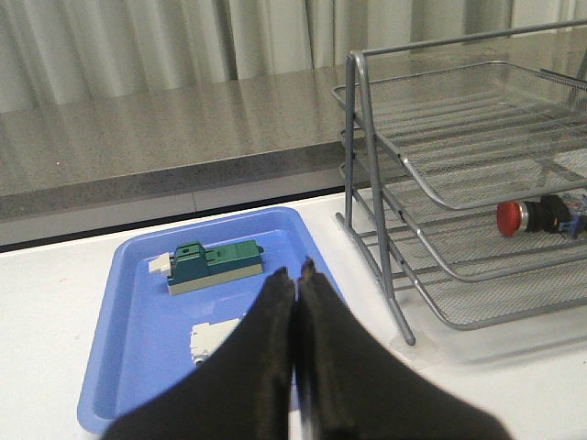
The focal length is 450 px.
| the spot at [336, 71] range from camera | 120.7 centimeters |
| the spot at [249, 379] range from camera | 7.1 centimeters |
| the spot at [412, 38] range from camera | 129.2 centimeters |
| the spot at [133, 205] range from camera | 72.8 centimeters |
